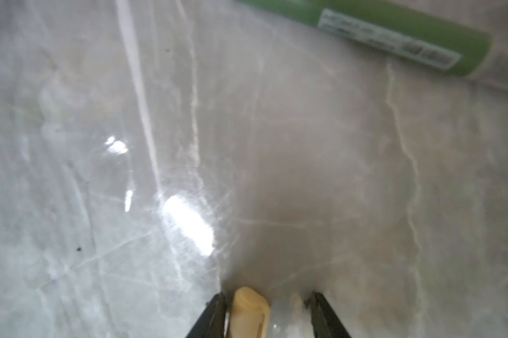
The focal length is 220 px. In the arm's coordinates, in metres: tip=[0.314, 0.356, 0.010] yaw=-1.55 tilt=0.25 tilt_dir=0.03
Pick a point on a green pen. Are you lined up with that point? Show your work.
Green pen: pixel (393, 32)
Where the gripper would land: (266, 306)
Offset right in the image ≈ 0.039 m
Offset up in the image ≈ 0.097 m
Image right, in the arm's axes = (cos(yaw), sin(yaw)) = (cos(-1.55), sin(-1.55)) = (0.021, -1.000)
Image up, in the arm's axes = (-sin(yaw), cos(yaw)) = (1.000, 0.021)
Move = offset right × image right + offset up × image up = 0.039 × (0.021, -1.000) + 0.097 × (1.000, 0.021) = (0.098, -0.037) m
New position = tip + move = (0.314, 0.356) + (0.098, -0.037) = (0.412, 0.319) m
Distance to move = √(0.098² + (-0.037)²) = 0.105 m
Lined up (within 0.02 m)? 0.105 ≥ 0.02, so no
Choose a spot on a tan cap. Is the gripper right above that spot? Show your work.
Tan cap: pixel (248, 313)
Where the gripper would land: (266, 306)
Offset right in the image ≈ -0.007 m
Offset up in the image ≈ 0.001 m
Image right, in the arm's axes = (cos(yaw), sin(yaw)) = (cos(-1.55), sin(-1.55)) = (0.021, -1.000)
Image up, in the arm's axes = (-sin(yaw), cos(yaw)) = (1.000, 0.021)
Move = offset right × image right + offset up × image up = -0.007 × (0.021, -1.000) + 0.001 × (1.000, 0.021) = (0.001, 0.007) m
New position = tip + move = (0.314, 0.356) + (0.001, 0.007) = (0.315, 0.363) m
Distance to move = √(0.001² + 0.007²) = 0.007 m
Lined up (within 0.02 m)? 0.007 < 0.02, so yes
